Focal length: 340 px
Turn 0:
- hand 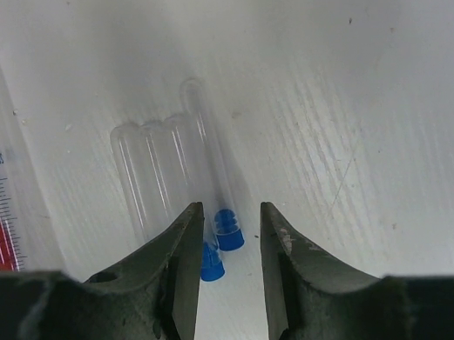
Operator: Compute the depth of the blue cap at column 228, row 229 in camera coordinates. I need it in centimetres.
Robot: 17.0
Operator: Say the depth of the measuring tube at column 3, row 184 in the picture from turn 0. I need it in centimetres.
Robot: 16.9
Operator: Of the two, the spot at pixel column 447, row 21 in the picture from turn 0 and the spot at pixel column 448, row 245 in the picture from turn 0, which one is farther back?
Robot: spot at pixel column 448, row 245 in the picture from turn 0
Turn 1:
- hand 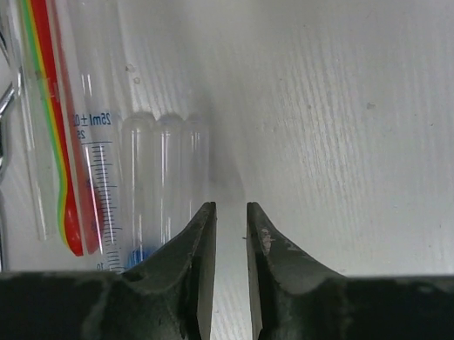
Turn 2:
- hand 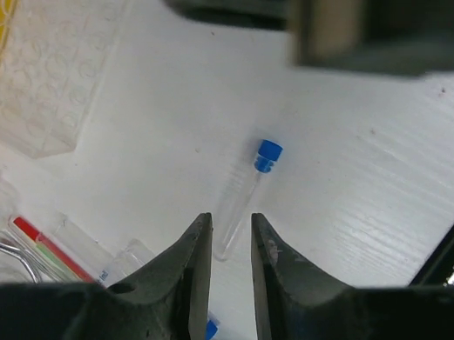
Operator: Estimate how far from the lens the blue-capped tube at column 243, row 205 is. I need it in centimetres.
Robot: 21.4
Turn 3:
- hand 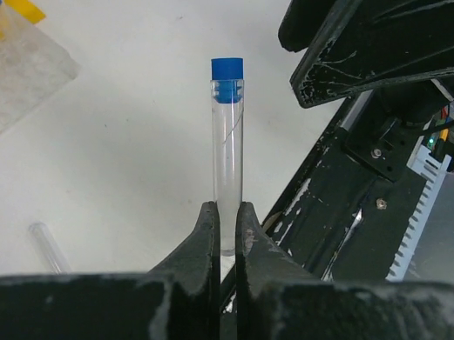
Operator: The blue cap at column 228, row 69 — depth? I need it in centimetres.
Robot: 12.8
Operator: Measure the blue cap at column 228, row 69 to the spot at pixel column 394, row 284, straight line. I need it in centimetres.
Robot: 10.8
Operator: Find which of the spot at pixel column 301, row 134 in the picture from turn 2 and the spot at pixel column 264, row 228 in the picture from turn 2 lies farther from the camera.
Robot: spot at pixel column 301, row 134 in the picture from turn 2
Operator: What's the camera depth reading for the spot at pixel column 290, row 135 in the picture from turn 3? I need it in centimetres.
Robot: 35.7
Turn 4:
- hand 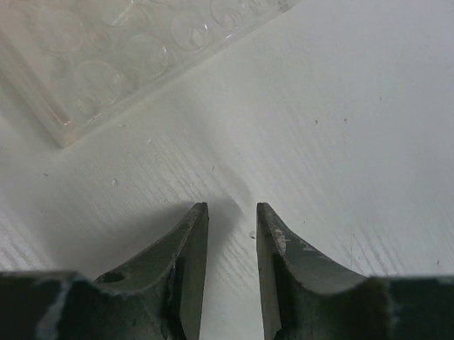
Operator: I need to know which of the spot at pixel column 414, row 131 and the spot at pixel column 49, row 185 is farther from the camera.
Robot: spot at pixel column 414, row 131
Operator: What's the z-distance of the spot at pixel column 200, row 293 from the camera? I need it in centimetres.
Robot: 11.3
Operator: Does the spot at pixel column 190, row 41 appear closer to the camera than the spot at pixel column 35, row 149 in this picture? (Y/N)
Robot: N.
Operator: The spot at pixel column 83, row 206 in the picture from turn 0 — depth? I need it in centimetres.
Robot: 17.4
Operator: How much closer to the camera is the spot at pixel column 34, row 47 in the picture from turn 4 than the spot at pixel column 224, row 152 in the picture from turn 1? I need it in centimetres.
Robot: 2.7
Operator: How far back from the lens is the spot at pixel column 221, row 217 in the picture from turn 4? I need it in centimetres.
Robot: 15.6
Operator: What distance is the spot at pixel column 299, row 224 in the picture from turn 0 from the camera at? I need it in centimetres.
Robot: 17.8
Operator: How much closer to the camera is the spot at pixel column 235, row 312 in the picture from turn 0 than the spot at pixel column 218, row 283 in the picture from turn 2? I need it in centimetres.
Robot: 4.3
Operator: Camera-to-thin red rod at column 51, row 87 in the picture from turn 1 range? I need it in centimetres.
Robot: 14.2
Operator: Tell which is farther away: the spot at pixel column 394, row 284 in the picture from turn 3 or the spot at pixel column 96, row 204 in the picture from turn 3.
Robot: spot at pixel column 96, row 204 in the picture from turn 3
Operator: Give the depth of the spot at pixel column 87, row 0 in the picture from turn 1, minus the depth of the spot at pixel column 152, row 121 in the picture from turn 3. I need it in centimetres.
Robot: -19.8
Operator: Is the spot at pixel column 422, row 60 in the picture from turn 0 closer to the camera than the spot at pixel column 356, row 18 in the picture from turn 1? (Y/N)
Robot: N.
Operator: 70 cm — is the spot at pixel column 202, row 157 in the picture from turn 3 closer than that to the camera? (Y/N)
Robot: Y.
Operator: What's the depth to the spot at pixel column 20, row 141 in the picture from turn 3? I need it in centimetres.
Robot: 30.1
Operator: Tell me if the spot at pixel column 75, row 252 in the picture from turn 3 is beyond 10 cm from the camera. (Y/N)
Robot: Y.
